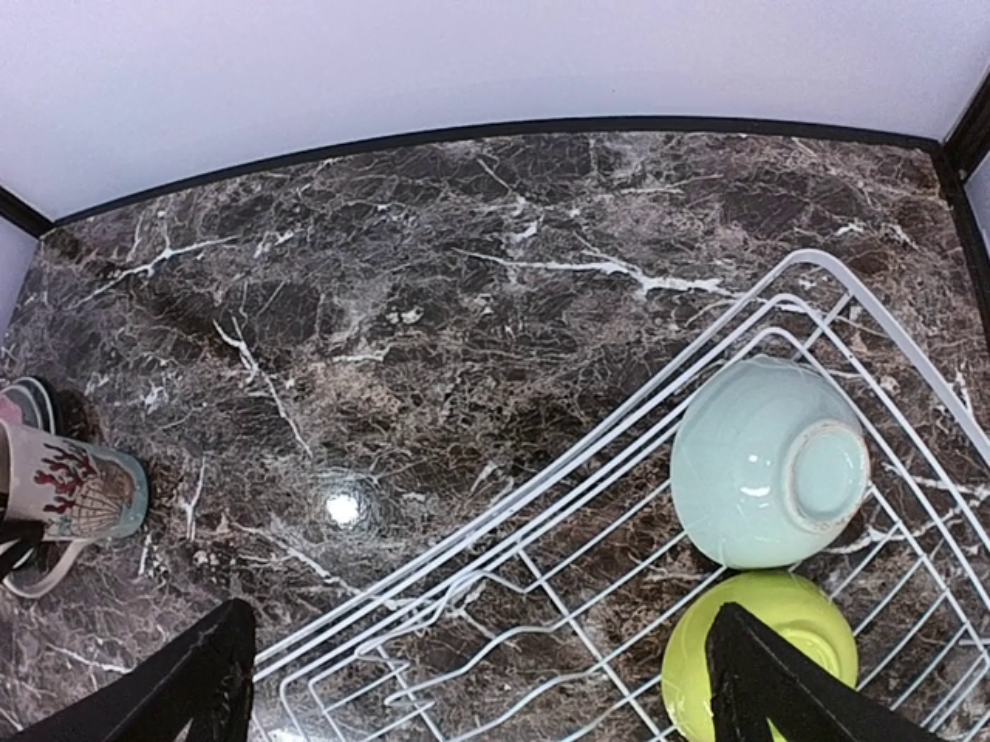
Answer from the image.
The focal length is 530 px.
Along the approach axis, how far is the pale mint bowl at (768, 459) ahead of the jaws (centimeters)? 11 cm.
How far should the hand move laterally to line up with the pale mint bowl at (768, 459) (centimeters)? Right 13 cm.
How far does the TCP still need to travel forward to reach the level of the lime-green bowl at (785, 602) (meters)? 0.08 m.
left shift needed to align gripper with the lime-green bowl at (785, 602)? No.
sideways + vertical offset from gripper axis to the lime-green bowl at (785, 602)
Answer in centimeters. Right 15 cm / down 11 cm.
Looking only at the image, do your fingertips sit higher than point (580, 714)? Yes.
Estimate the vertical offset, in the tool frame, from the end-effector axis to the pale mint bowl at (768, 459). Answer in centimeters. Down 4 cm.
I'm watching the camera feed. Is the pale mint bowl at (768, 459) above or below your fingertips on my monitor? Above.
